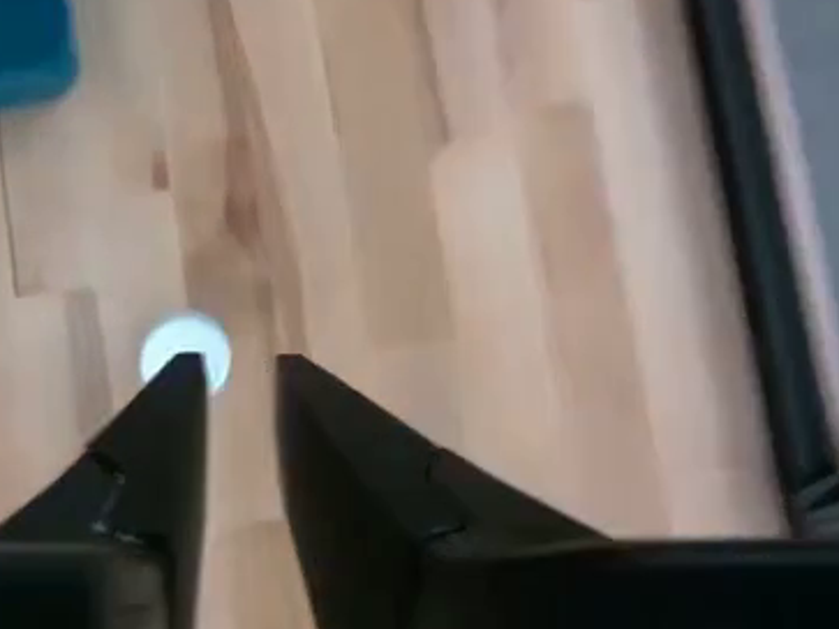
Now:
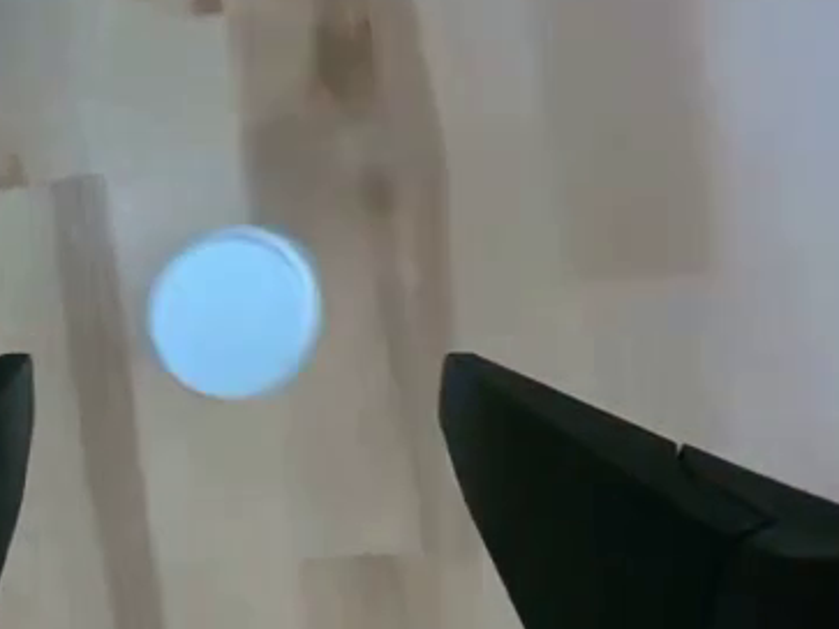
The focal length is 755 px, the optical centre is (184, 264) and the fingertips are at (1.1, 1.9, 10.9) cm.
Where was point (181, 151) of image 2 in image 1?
[145, 271]
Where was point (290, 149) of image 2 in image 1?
[211, 270]
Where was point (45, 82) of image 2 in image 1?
[59, 227]
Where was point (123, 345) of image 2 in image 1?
[109, 395]
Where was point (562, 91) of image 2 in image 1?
[365, 241]
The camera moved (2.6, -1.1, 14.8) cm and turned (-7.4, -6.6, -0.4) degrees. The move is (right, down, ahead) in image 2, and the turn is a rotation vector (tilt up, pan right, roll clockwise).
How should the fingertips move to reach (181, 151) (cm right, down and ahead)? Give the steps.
In image 1: (145, 271)
Lens distortion: small
With the camera's turn undone = (145, 271) rotated by (7.4, 6.6, 0.4) degrees = (233, 173)
Shift in x = 233 - 181 = 52 px
Pixels from centre = 233 - 184 = 49 px
Depth = (focal length × move right - pixels from centre × move ahead) / shift = (755 × 2.6 - 49 × 14.8) / 52 = (1963 - 725.2) / 52 = 1237.8 / 52 = 23.8 cm
Right of the camera = (x - centre x) × depth / focal length = (181 - 184) × 23.8 / 755 = -0.1 cm
Down from the camera = (y - centre y) × depth / focal length = (151 - 264) × 23.8 / 755 = -3.6 cm
From the fingertips = (right, down, depth) - fingertips = (-0.1, -3.6, 23.8) - (1.1, 1.9, 10.9) = (-1.2, -5.5, 12.9) cm
Between the fingers? no
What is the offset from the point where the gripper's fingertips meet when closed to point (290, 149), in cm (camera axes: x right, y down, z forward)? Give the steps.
In image 1: (211, 270)
Lens distortion: small
With the camera's turn undone = (211, 270) rotated by (7.4, 6.6, 0.4) degrees = (300, 172)
Shift in y = 172 - 149 = 23 px
Pixels from centre = 172 - 264 = -92 px
Depth = (focal length × move down - pixels from centre × move ahead) / shift = (755 × (-1.1) - (-92) × 14.8) / 23 = (-830.5 - (-1361.6)) / 23 = 531.1 / 23 = 23.1 cm
Right of the camera = (x - centre x) × depth / focal length = (290 - 184) × 23.1 / 755 = 3.2 cm
Down from the camera = (y - centre y) × depth / focal length = (149 - 264) × 23.1 / 755 = -3.5 cm
From the fingertips = (right, down, depth) - fingertips = (3.2, -3.5, 23.1) - (1.1, 1.9, 10.9) = (2.1, -5.4, 12.2) cm
Between the fingers? no
